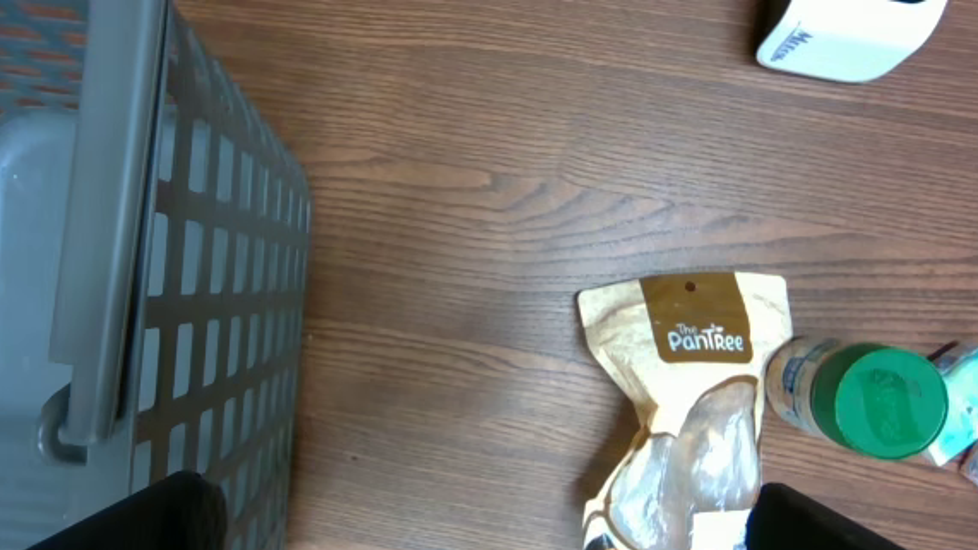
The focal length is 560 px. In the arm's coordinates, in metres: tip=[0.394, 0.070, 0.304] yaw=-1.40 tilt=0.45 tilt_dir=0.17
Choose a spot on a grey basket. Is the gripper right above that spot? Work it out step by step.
Grey basket: at (120, 197)
Spot straight below the gripper: (480, 352)
Error right in the picture ≈ -0.085 m
Error up in the picture ≈ 0.059 m
Picture right, in the arm's axes = (cos(yaw), sin(yaw)) = (cos(-1.40), sin(-1.40)) = (0.170, -0.985)
Picture up, in the arm's axes = (-sin(yaw), cos(yaw)) = (0.985, 0.170)
Move = error right * picture right + error up * picture up = -0.085 * (0.170, -0.985) + 0.059 * (0.985, 0.170) = (0.044, 0.094) m
Goal = tip + move = (0.394, 0.070) + (0.044, 0.094) = (0.438, 0.164) m
Length of the move = sqrt(0.044^2 + 0.094^2) = 0.104 m
Lined up (within 0.02 m)? 0.104 >= 0.02, so no
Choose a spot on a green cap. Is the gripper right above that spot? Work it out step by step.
Green cap: at (881, 391)
Spot straight below the gripper: (480, 352)
Error right in the picture ≈ 0.233 m
Error up in the picture ≈ -0.013 m
Picture right, in the arm's axes = (cos(yaw), sin(yaw)) = (cos(-1.40), sin(-1.40)) = (0.170, -0.985)
Picture up, in the arm's axes = (-sin(yaw), cos(yaw)) = (0.985, 0.170)
Move = error right * picture right + error up * picture up = 0.233 * (0.170, -0.985) + (-0.013) * (0.985, 0.170) = (0.027, -0.232) m
Goal = tip + move = (0.394, 0.070) + (0.027, -0.232) = (0.421, -0.162) m
Length of the move = sqrt(0.027^2 + (-0.232)^2) = 0.234 m
Lined up (within 0.02 m)? 0.234 >= 0.02, so no
